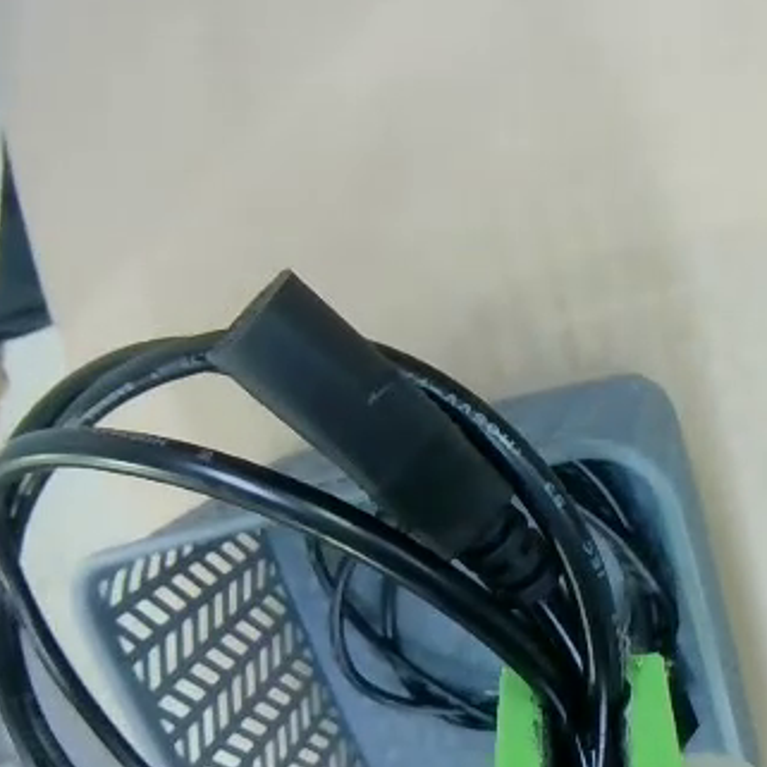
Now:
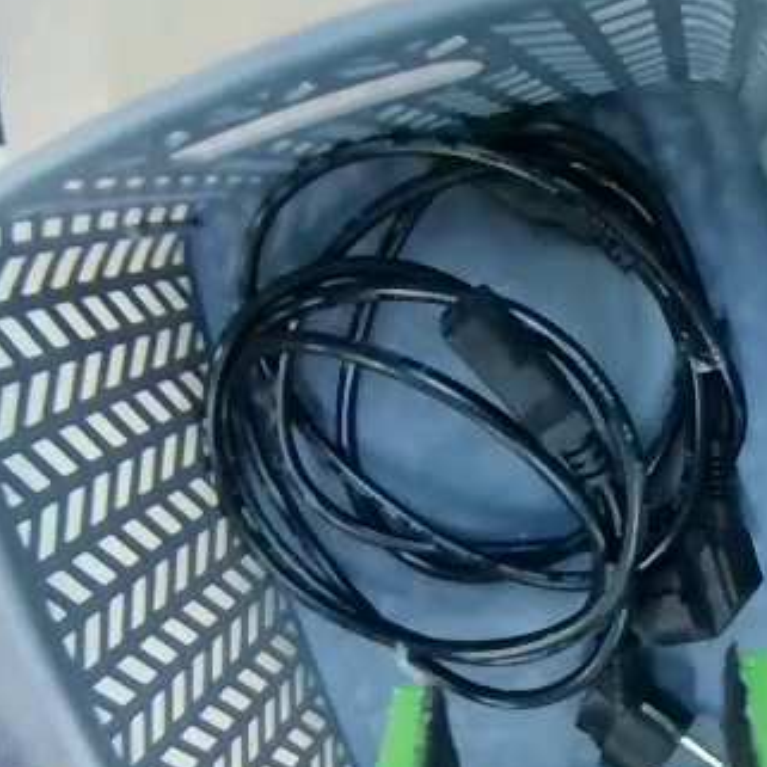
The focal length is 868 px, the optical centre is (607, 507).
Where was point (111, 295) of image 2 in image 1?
[207, 559]
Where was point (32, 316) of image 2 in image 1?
[157, 593]
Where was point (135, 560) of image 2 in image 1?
[250, 745]
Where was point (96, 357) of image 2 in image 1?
[204, 608]
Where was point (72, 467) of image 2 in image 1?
[202, 693]
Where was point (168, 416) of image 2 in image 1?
[259, 634]
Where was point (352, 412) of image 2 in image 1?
[393, 613]
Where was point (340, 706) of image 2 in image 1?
out of view
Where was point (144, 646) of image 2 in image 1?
out of view
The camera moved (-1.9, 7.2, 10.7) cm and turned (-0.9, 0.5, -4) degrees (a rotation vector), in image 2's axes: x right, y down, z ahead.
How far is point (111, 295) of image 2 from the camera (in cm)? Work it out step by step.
Match in image 1: (207, 559)
Lens distortion: too large to triangulate
Depth by eye ≈ 24.2 cm
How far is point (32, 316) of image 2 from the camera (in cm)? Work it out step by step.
Match in image 1: (157, 593)
Lens distortion: too large to triangulate
Depth by eye ≈ 20.9 cm
